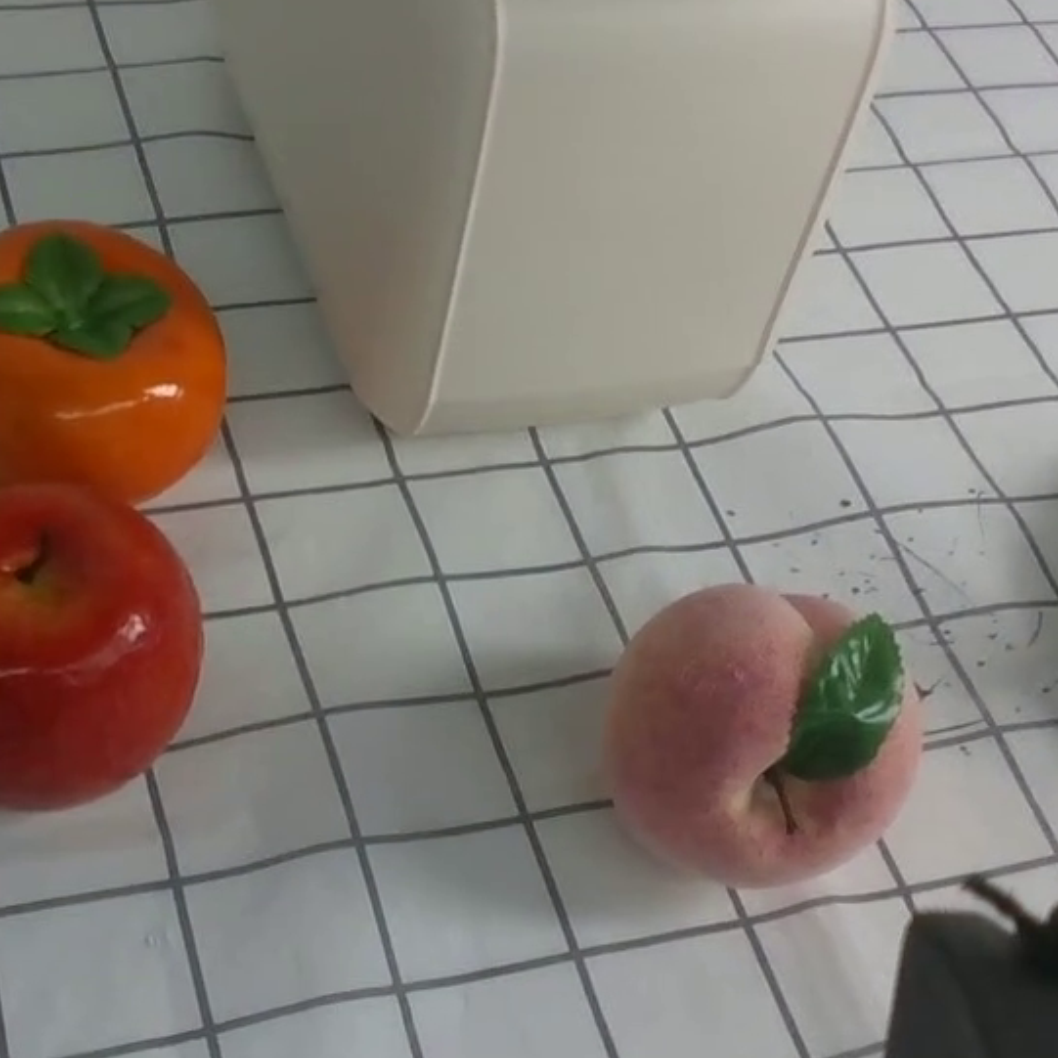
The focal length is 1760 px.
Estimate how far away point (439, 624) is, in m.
0.500
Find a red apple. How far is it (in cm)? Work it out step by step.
Position in the image: (36, 630)
Opposite edges: (34, 484), (34, 808)
Apparent size = 808 - 484 = 324 px
Physical size ≈ 7.5 cm
Distance = focal length × physical size / apparent size = 1760 × 7.5 / 324 = 40.7 cm
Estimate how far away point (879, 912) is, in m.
0.466
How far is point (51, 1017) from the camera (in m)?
0.407
